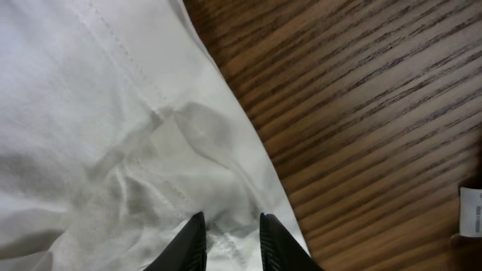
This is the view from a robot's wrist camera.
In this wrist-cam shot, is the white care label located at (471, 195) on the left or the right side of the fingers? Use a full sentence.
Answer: In this image, the white care label located at (471, 195) sits on the gripper's right.
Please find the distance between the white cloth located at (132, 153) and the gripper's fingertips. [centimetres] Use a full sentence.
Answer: Distance from the claw tips to the white cloth located at (132, 153) is estimated at 4.8 centimetres.
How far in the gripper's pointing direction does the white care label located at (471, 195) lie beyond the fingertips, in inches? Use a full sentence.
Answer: For the fingertips to be even with the white care label located at (471, 195), the arm must advance 0.6 inches.
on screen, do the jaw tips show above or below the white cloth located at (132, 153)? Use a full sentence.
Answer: In the photo, the jaw tips are below the white cloth located at (132, 153).
